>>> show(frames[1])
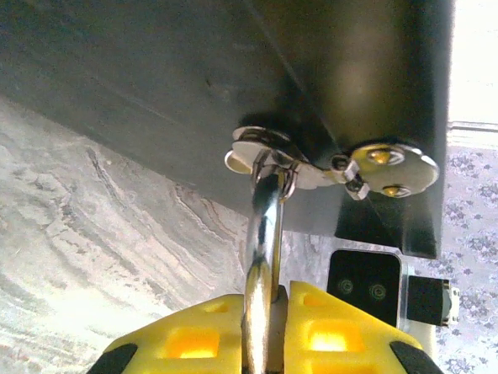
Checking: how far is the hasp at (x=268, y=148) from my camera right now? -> 0.070 metres
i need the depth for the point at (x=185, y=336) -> 0.070 metres
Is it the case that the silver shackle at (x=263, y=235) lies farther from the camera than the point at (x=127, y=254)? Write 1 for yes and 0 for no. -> 0
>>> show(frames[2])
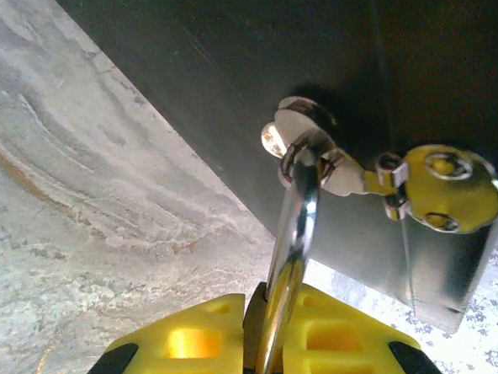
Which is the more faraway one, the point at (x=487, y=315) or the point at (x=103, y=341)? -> the point at (x=487, y=315)
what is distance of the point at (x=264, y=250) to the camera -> 0.176 metres
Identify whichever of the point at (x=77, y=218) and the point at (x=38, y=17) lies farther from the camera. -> the point at (x=77, y=218)
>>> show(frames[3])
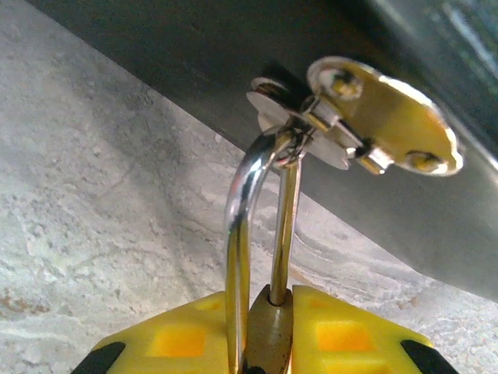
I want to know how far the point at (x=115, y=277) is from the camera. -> 0.103 metres
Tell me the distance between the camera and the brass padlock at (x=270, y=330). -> 0.077 metres
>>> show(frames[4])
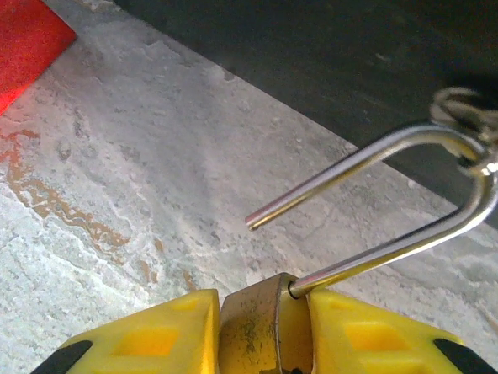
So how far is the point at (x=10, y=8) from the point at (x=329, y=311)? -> 0.116 metres
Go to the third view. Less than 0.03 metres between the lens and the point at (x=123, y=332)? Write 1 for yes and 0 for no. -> 0
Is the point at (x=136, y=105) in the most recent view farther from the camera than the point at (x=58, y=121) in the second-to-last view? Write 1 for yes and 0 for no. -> 1
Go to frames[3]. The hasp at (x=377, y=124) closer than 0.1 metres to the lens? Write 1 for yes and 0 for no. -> 1
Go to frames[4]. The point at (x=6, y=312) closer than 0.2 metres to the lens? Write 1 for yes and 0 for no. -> 1
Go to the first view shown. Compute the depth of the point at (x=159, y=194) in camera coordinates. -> 0.145 metres
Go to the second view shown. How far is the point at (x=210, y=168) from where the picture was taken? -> 0.119 metres
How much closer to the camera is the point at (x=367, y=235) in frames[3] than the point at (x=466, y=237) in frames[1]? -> 0.549 metres
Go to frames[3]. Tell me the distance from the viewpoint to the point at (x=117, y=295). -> 0.104 metres
